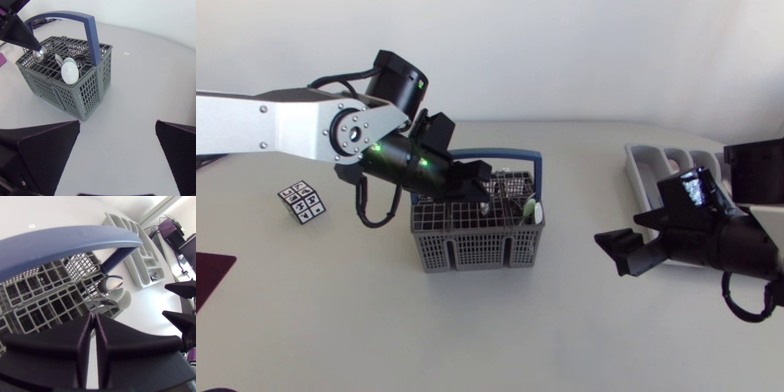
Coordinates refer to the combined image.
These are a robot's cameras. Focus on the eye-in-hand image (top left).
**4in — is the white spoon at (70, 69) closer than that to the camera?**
no

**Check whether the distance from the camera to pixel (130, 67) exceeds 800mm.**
no

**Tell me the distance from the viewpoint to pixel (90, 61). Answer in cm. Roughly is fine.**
Maybe 23cm.

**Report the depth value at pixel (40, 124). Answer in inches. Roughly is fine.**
Approximately 11in.

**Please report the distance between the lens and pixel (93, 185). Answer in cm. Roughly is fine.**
That's 20cm.

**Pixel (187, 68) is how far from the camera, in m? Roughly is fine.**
Estimated at 0.37m.

